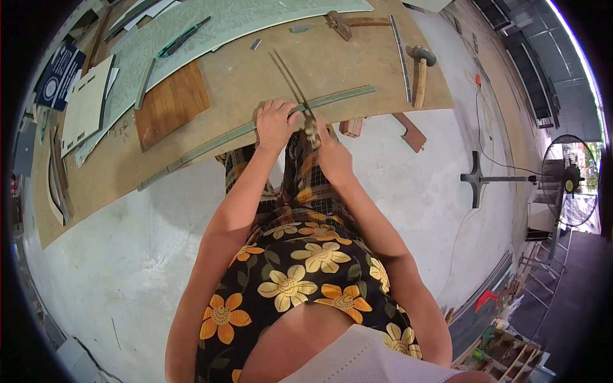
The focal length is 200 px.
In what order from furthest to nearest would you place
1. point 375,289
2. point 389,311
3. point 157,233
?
1. point 157,233
2. point 375,289
3. point 389,311

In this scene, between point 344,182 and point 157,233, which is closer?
point 344,182

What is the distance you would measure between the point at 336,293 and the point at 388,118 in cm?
110.3

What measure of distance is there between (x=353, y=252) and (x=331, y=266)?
0.154 ft

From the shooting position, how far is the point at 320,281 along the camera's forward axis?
0.787ft

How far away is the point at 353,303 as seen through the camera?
0.206m

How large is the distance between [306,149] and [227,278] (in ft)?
1.235

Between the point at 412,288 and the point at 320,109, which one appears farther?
the point at 320,109

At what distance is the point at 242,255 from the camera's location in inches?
10.09

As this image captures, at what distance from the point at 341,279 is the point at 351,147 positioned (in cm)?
90.8

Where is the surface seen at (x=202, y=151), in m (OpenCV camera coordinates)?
(-0.254, -0.095, 0.398)

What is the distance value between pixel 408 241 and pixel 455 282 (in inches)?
28.16

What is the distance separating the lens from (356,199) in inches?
15.39

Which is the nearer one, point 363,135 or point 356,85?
point 356,85

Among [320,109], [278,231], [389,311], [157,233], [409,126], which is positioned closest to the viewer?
[389,311]

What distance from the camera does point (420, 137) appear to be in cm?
110.6

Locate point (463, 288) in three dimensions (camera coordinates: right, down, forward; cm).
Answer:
(131.3, 83.6, 119.8)

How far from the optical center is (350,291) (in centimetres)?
22.2

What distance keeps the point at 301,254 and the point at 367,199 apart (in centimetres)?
19.5

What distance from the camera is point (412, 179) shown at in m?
1.120

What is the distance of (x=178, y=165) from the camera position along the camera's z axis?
1.264ft

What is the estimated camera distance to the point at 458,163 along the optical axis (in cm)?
118.6

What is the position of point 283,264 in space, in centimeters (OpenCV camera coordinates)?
(-3.9, 9.6, 24.9)
